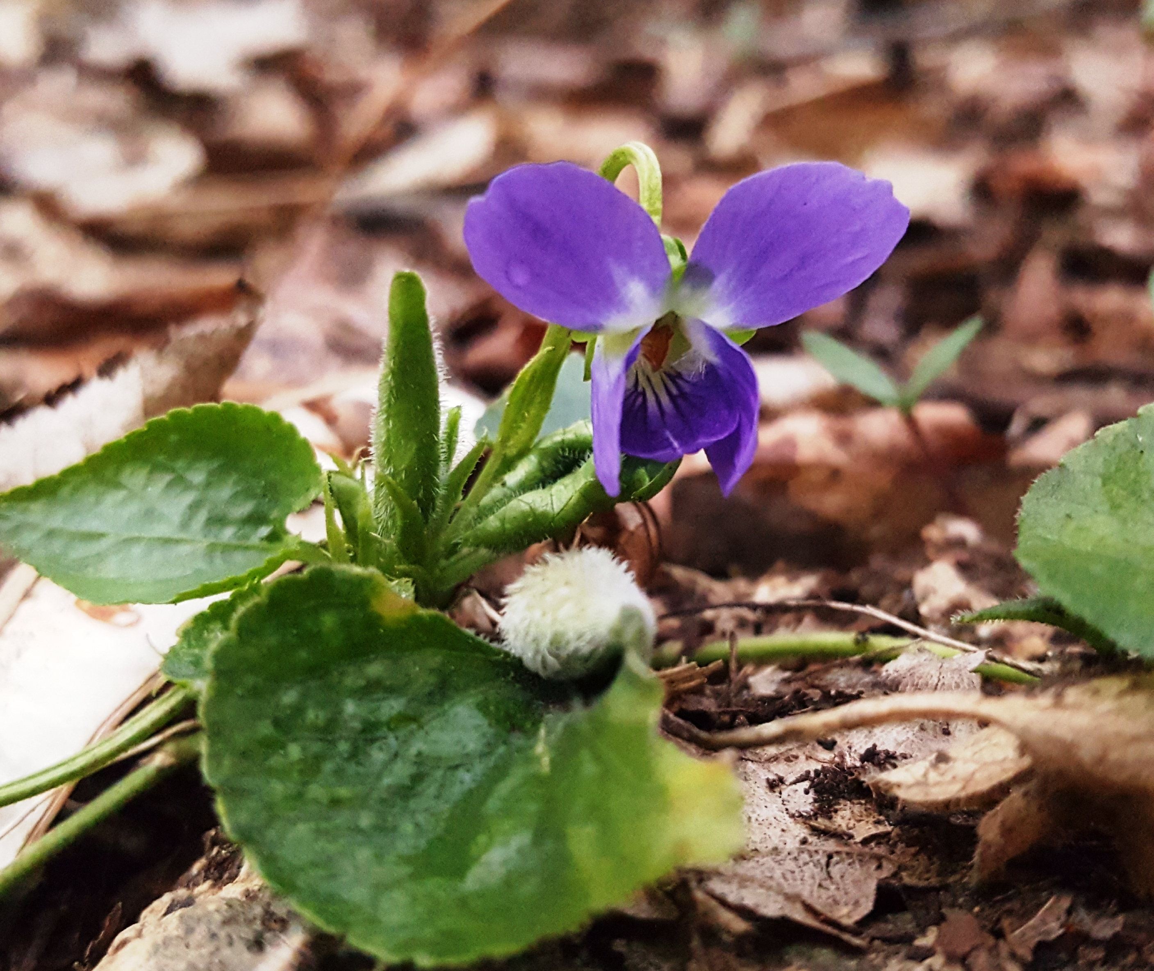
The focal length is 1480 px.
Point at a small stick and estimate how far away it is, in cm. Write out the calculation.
Position in the image: (867, 613)
Edge pixels: (666, 613), (1040, 668)
Span in the image = √((1040 - 666)² + (668 - 613)²) = 378 px
Real span ≈ 2.1 cm
Distance from the camera = focal length · real span / span in the image = 1480 · 2.1 / 378 = 8.2 cm
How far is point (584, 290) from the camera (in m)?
0.070
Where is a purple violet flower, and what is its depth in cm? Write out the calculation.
Position in the image: (666, 314)
Edge pixels: (500, 293), (888, 255)
Span in the image = √((888 - 500)² + (293 - 255)²) = 390 px
Real span ≈ 1.9 cm
Distance from the camera = focal length · real span / span in the image = 1480 · 1.9 / 390 = 7.2 cm
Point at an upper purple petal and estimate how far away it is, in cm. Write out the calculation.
Position in the image: (793, 242)
Edge pixels: (689, 286), (892, 197)
Span in the image = √((892 - 689)² + (286 - 197)²) = 222 px
Real span ≈ 1.1 cm
Distance from the camera = focal length · real span / span in the image = 1480 · 1.1 / 222 = 7.3 cm
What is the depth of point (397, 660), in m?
0.070
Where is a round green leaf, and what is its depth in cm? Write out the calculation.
Position in the image: (442, 778)
Edge pixels: (207, 700), (724, 857)
Span in the image = √((724 - 207)² + (857 - 700)²) = 540 px
Real span ≈ 2.3 cm
Distance from the camera = focal length · real span / span in the image = 1480 · 2.3 / 540 = 6.3 cm
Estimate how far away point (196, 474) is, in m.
0.080
